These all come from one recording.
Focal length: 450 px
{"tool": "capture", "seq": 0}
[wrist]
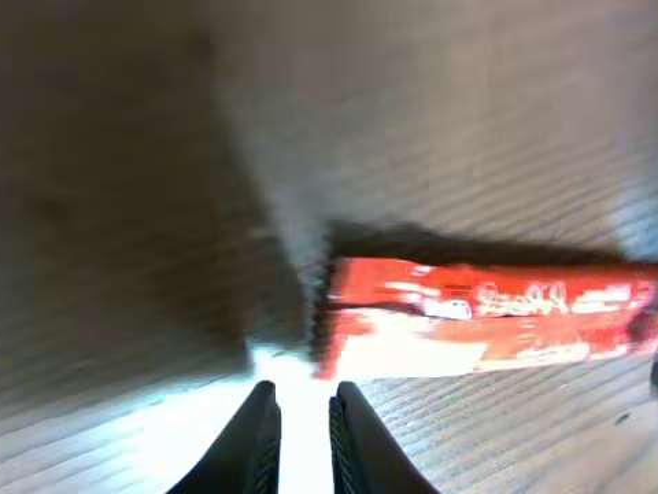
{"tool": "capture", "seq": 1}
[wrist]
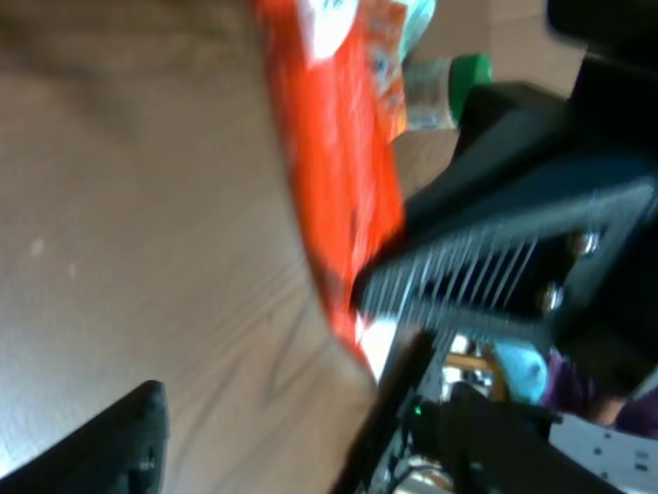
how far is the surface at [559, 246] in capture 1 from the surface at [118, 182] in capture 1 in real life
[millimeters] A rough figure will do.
185
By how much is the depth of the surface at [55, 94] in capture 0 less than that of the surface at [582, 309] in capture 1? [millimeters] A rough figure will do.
72
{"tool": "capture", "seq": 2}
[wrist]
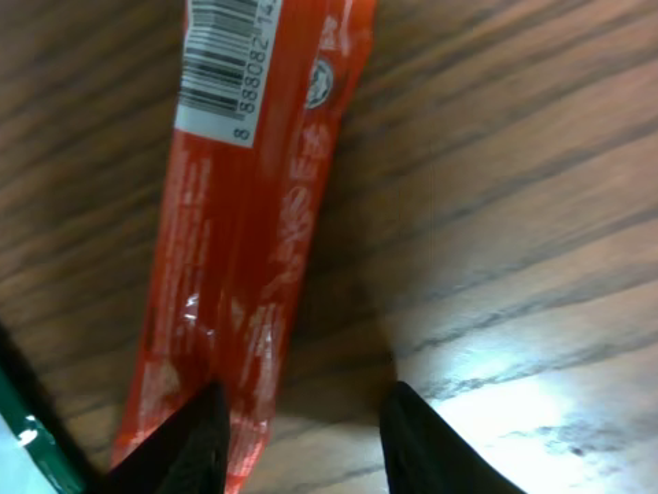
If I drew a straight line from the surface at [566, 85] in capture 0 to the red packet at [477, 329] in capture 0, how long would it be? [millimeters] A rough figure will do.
60
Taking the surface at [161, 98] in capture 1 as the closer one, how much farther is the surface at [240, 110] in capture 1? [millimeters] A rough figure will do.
51
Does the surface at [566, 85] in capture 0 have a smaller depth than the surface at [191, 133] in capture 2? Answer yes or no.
No
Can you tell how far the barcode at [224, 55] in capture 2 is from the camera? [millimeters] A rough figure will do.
80
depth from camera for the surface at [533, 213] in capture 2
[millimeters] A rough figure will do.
90
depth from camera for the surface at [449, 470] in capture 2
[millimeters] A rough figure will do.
61
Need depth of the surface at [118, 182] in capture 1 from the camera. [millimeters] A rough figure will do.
206
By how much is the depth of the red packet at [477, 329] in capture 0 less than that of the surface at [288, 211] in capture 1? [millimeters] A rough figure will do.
216
